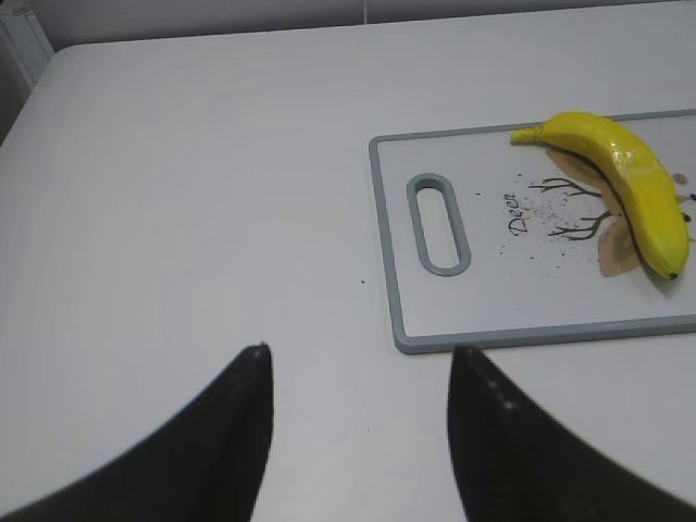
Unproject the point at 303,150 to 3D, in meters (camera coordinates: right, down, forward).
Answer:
(-0.045, -0.091, 0.513)

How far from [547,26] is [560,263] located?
357 millimetres

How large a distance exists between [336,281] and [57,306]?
0.701 ft

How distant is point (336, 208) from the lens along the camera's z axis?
18.16 inches

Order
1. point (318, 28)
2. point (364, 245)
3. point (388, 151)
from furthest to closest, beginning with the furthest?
point (318, 28)
point (388, 151)
point (364, 245)

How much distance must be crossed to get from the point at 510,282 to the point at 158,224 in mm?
294

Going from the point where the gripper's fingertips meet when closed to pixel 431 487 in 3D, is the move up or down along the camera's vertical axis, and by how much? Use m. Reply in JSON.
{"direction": "down", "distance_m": 0.110}

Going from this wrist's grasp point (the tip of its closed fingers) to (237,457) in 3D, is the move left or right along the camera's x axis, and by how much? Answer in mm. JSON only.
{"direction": "left", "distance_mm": 22}

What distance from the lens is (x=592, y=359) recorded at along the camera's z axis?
0.36 metres

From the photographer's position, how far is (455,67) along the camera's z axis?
0.59 m

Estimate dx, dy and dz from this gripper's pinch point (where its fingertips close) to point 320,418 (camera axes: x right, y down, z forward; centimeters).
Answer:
(-2.2, 7.9, 22.4)

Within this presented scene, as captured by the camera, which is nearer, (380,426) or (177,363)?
(380,426)

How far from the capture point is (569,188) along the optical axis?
1.493 feet

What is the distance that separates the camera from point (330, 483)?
32.0cm

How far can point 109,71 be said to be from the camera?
615 mm

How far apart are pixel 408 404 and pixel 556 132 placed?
0.911 feet

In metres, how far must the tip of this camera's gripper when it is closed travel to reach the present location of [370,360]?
0.25

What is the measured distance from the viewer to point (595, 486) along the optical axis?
6.8 cm

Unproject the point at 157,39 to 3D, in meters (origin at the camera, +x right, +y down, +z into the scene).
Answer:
(-0.239, -0.253, 0.662)

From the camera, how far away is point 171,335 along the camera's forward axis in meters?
0.39

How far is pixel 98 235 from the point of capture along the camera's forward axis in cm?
45.5

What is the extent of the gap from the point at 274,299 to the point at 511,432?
0.33 m

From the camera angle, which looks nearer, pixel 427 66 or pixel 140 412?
pixel 140 412

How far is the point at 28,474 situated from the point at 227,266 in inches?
7.31

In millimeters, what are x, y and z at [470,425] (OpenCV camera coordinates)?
(23, 34, 102)

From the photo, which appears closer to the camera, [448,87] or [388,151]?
[388,151]

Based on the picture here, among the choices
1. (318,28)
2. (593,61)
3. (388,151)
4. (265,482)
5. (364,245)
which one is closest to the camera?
(265,482)
